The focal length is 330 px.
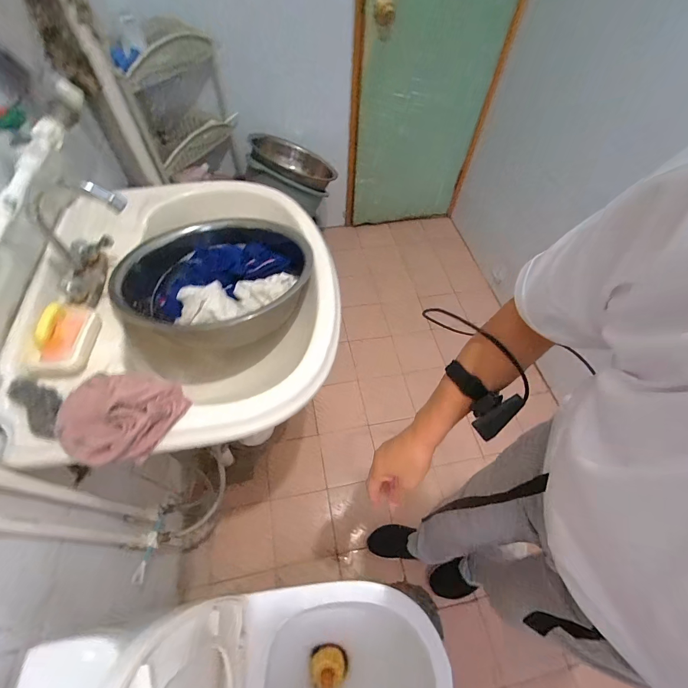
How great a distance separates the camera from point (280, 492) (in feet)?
4.059

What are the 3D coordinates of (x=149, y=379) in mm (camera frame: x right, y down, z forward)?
(-374, 68, 644)

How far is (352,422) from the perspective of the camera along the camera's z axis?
4.561 ft

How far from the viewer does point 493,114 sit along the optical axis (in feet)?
0.980

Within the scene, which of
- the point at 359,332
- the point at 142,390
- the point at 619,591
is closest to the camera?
the point at 619,591

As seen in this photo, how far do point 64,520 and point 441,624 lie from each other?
3.483 ft

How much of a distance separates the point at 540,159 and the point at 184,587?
4.439 ft

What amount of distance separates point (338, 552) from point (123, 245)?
112.3cm

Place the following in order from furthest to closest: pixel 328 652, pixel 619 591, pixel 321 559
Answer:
pixel 321 559
pixel 328 652
pixel 619 591

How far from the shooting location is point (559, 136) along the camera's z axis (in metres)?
0.321

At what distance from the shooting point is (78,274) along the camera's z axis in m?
0.635

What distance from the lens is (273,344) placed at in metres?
0.699

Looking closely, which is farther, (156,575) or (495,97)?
(156,575)

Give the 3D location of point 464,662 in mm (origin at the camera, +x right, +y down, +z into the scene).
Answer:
(354, 941, 987)

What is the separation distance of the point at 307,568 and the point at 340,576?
0.368ft

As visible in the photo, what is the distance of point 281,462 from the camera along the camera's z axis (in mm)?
1298

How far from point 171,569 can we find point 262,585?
28.7 cm

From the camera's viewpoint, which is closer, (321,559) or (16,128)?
(16,128)

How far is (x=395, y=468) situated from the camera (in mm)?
466

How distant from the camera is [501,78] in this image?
0.845 ft

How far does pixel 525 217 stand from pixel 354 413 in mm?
1096

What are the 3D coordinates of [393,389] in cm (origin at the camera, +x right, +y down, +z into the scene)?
(21.8, 19.8, 146.6)

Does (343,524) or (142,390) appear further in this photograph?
(343,524)
